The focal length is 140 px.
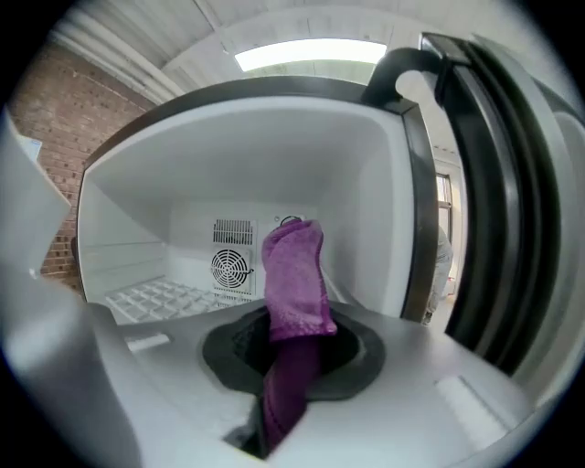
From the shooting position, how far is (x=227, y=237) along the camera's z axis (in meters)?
0.278

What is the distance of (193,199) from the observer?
26.5 centimetres

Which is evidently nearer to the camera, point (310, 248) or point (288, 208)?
point (310, 248)

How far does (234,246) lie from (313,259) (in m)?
0.234

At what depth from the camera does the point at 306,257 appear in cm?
8.9

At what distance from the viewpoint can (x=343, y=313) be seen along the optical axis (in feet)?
0.245

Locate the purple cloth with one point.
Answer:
[295, 273]

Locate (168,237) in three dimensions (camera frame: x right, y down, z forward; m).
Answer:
(-0.307, 0.012, 0.269)

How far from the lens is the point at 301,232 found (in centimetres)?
9.8

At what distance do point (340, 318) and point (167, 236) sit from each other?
39.0cm

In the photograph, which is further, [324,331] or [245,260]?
[245,260]

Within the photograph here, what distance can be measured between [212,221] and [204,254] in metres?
0.077

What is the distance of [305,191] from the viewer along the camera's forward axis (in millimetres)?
242

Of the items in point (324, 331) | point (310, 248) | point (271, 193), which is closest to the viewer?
point (324, 331)

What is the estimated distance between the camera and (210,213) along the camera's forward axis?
275mm

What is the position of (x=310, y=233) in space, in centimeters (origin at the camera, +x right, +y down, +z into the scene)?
(1.1, 0.1, 9.9)

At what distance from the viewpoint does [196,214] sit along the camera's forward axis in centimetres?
27.3

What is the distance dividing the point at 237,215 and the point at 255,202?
4.8cm
